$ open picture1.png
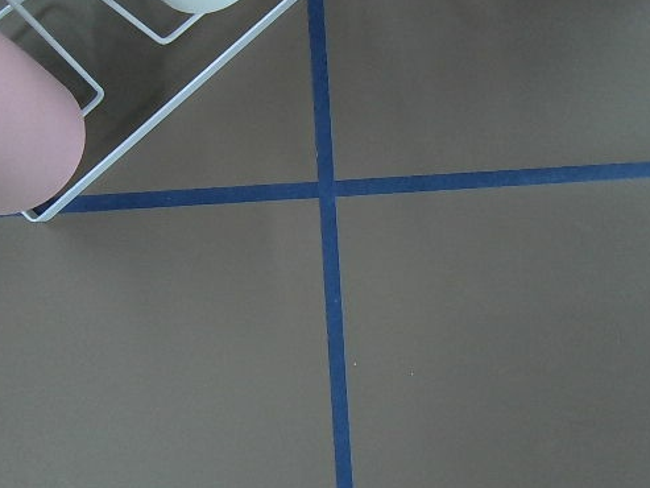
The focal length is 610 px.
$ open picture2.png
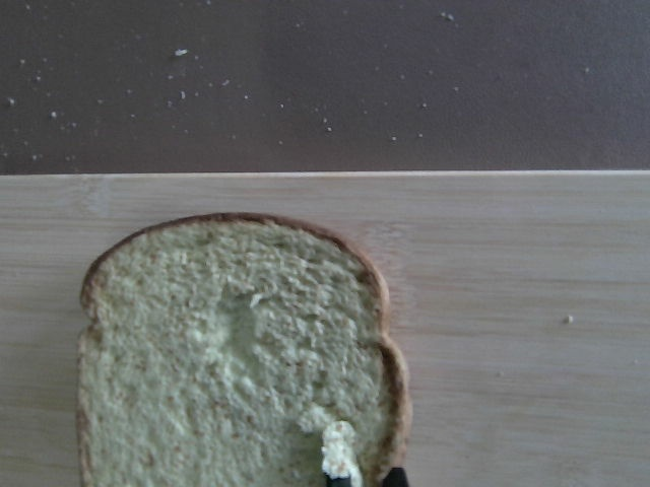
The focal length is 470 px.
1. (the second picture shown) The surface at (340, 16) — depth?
18 cm or so.
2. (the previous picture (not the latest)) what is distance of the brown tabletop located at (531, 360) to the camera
The brown tabletop located at (531, 360) sits about 38 cm away.
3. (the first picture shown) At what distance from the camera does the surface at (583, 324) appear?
38 cm from the camera.
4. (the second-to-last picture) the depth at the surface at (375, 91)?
Looks like 37 cm.
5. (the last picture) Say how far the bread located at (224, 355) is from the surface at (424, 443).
Straight line: 8 cm.
